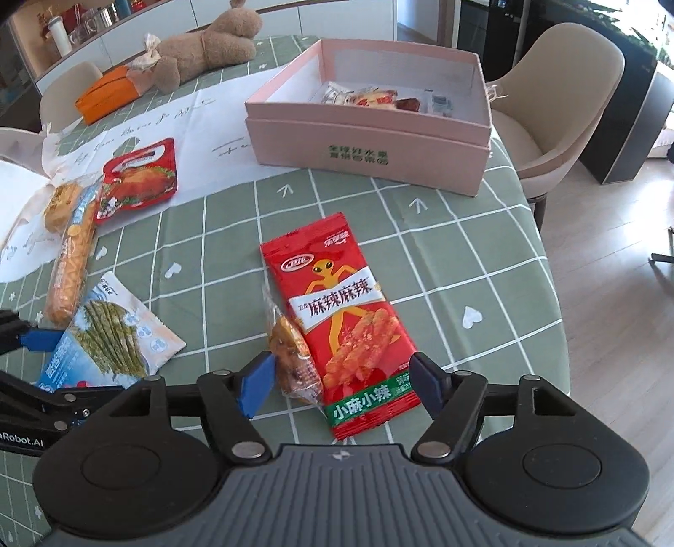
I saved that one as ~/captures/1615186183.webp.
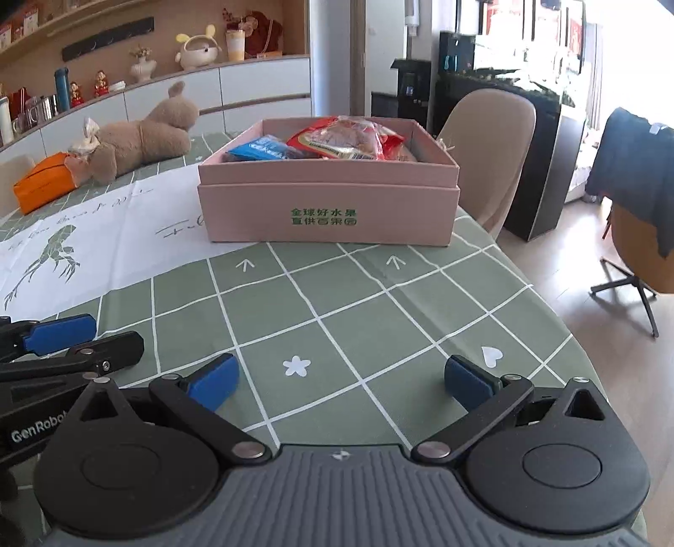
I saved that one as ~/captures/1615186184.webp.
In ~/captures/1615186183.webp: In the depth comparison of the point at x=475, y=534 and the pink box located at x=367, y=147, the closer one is the point at x=475, y=534.
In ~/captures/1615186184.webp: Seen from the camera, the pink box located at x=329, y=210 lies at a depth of 23 centimetres.
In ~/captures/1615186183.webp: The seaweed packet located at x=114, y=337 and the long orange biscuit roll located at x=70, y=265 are 10 centimetres apart.
